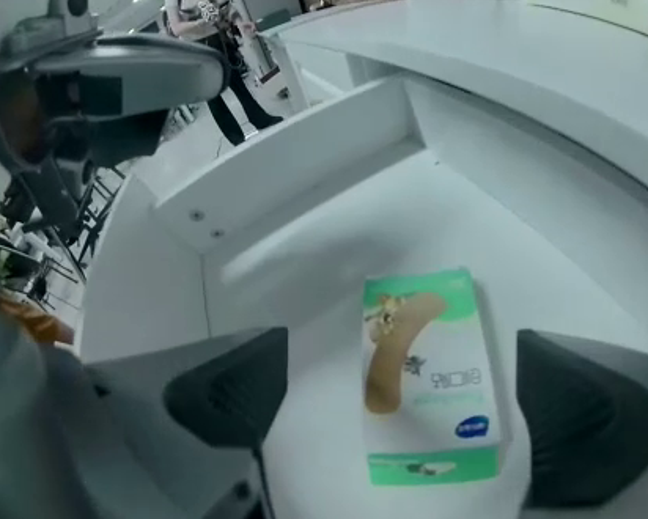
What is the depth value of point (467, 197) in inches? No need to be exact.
7

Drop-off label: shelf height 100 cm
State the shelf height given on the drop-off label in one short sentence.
The shelf height is 100 cm.

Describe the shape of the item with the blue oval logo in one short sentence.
It is a flat, rectangular box.

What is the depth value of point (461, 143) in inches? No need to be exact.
7

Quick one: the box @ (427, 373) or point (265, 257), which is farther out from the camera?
point (265, 257)

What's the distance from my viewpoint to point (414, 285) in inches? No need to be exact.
6

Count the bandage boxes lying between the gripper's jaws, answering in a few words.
One box

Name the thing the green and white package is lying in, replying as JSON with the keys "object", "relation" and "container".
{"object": "green and white package", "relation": "in", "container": "white drawer or bin"}

